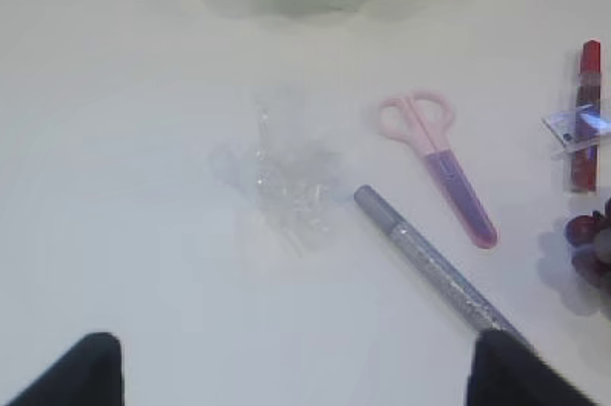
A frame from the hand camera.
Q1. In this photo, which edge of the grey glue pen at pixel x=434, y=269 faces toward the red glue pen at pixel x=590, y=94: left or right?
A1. right

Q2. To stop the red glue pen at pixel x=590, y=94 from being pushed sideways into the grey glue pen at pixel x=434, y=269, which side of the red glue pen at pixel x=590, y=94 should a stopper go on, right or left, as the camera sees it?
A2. left

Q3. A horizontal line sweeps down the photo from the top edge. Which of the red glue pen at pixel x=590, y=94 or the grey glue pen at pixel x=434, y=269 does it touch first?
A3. the red glue pen

